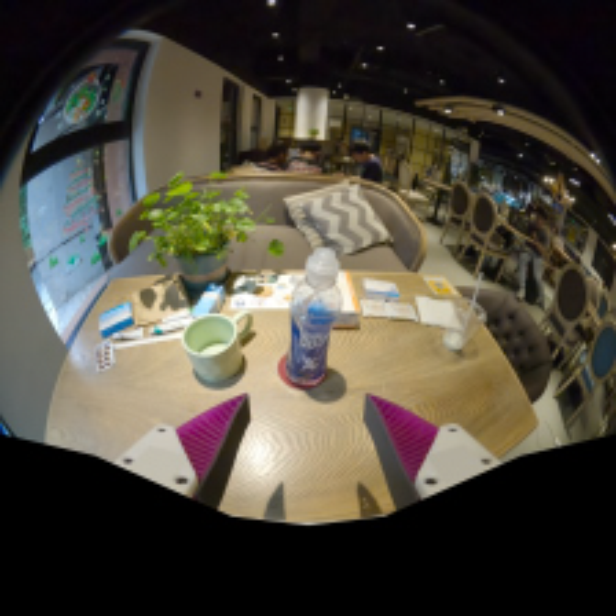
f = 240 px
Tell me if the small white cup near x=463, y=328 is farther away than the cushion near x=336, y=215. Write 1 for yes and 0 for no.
0
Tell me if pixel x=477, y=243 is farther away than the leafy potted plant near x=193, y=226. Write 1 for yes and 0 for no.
1
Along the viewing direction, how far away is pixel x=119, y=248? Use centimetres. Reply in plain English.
The range from the camera to pixel x=119, y=248 is 103.3 centimetres.
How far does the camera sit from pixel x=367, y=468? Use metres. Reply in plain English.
Pixel x=367, y=468 lies at roughly 0.299 metres from the camera.
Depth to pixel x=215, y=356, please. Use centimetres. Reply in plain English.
The distance between the lens and pixel x=215, y=356 is 36.3 centimetres.
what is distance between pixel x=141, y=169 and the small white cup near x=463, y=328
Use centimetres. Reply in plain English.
The 3D distance between pixel x=141, y=169 and the small white cup near x=463, y=328 comes to 209.8 centimetres.
